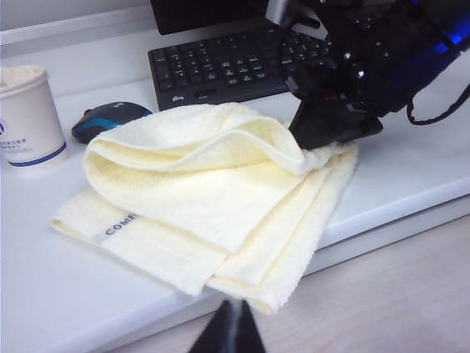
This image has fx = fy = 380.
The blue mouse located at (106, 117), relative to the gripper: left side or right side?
left

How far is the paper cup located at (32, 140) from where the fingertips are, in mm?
352 mm

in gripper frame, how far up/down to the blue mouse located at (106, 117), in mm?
down: 83 mm

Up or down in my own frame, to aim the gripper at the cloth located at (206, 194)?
down

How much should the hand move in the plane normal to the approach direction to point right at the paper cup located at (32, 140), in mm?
left: 224 mm and down: 84 mm

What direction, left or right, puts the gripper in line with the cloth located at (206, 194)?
left

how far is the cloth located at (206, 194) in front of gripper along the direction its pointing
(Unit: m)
0.18 m

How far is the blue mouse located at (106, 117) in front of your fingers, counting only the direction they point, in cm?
31 cm

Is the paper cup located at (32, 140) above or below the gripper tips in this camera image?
above

